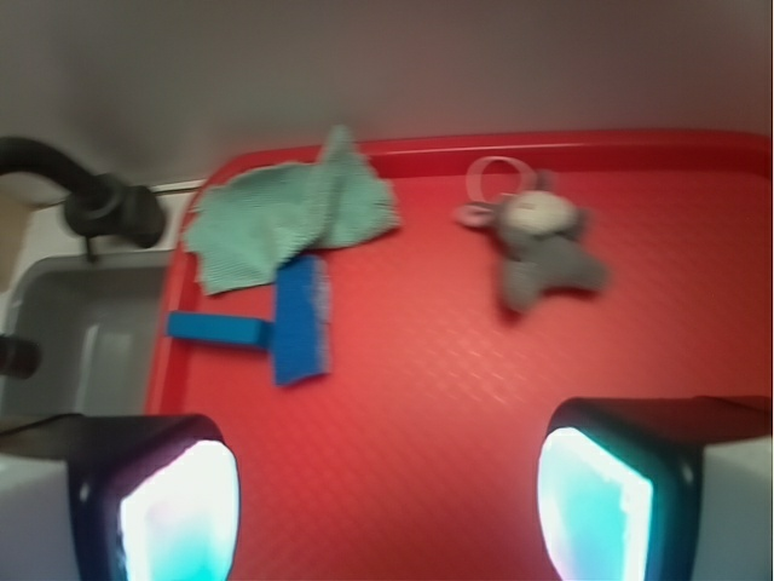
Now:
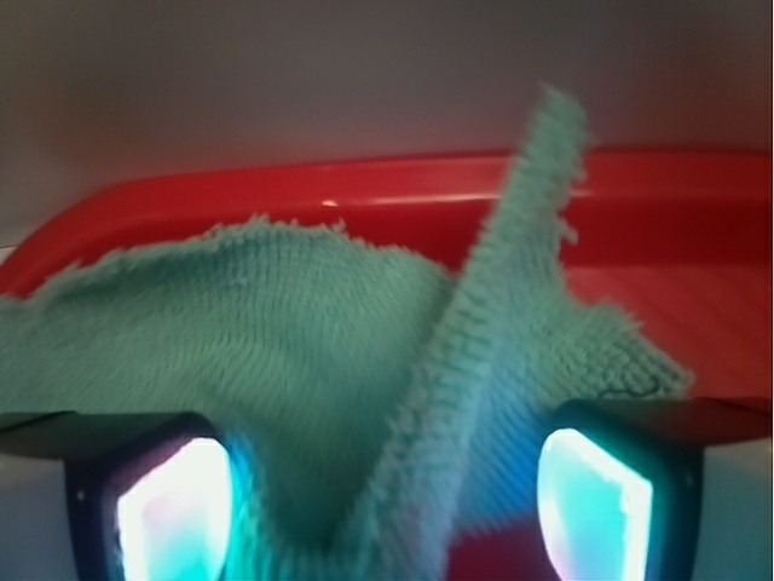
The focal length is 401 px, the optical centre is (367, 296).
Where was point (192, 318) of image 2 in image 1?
[246, 201]
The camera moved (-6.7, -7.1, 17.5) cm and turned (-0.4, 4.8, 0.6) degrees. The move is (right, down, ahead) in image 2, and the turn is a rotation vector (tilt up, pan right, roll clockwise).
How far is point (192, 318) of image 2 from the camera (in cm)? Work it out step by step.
Same point in image 1: (246, 201)
Lens distortion: small
Corrected for the turn = (246, 201) rotated by (0.4, -4.8, -0.6) degrees = (207, 197)
Shift in y = 197 - 318 = -121 px
Pixels from centre = 197 - 296 = -99 px
Depth = (focal length * move down - pixels from centre * move ahead) / shift = (401 * (-7.1) - (-99) * 17.5) / (-121) = (-2847.1 - (-1732.5)) / (-121) = -1114.6 / (-121) = 9.2 cm
